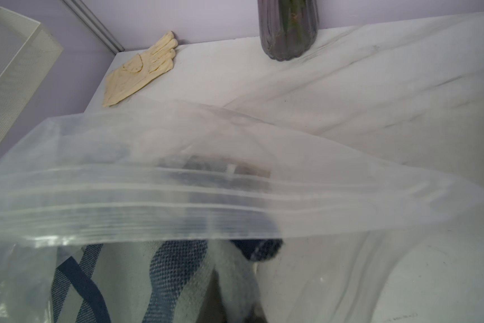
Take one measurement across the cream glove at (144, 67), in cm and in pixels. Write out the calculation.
Actual span ≈ 26.2 cm
Edge pixels: (104, 96), (177, 45)
Span in pixels = √((177 - 104)² + (96 - 45)²) = 89 px
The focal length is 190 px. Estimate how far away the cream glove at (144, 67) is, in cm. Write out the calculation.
Depth = focal length · actual span / span in pixels = 190 · 26.2 / 89 = 55.9 cm
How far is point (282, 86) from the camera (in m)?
0.350
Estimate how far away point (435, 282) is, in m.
0.194
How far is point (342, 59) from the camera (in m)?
0.325
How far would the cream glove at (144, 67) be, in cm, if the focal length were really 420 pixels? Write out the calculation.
Depth = focal length · actual span / span in pixels = 420 · 26.2 / 89 = 123.6 cm
